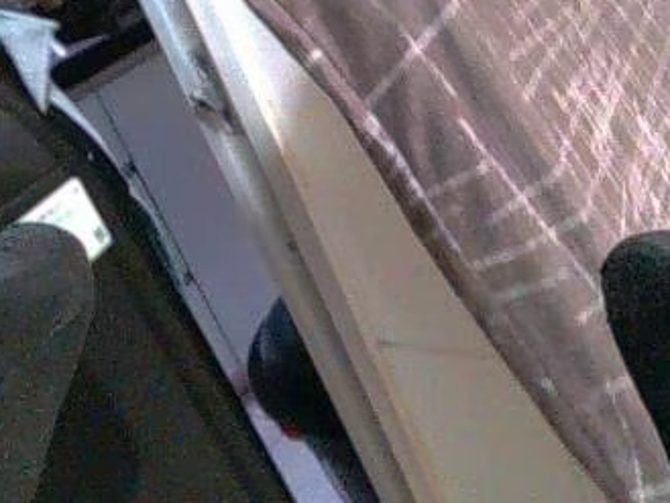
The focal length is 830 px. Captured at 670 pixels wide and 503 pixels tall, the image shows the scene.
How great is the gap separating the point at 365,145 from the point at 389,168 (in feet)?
0.040

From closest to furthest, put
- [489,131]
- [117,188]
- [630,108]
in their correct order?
[489,131]
[630,108]
[117,188]

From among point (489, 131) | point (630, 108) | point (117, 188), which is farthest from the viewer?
point (117, 188)

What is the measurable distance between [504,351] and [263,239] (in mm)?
288

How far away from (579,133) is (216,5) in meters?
0.267

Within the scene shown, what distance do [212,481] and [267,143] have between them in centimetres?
23.1

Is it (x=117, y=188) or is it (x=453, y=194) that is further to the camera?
(x=117, y=188)

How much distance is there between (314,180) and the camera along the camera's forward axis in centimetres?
52.4

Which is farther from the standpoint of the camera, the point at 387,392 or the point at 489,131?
the point at 387,392

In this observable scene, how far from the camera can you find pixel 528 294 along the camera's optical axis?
29.6cm

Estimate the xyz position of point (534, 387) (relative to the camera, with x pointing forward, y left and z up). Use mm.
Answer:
(316, -73, -50)

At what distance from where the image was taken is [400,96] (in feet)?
0.935

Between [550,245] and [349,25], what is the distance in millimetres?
102

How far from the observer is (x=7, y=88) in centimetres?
46.7

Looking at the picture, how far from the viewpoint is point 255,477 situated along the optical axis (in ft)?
1.998

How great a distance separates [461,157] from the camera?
0.285 meters

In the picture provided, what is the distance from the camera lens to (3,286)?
0.251 feet

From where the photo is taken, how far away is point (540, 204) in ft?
0.940

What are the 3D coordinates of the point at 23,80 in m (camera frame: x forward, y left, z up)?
(0.475, 0.185, 0.101)

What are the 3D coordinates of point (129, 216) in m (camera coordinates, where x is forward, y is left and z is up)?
(0.521, 0.131, 0.022)

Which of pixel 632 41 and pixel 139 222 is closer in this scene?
pixel 632 41

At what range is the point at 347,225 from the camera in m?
0.531
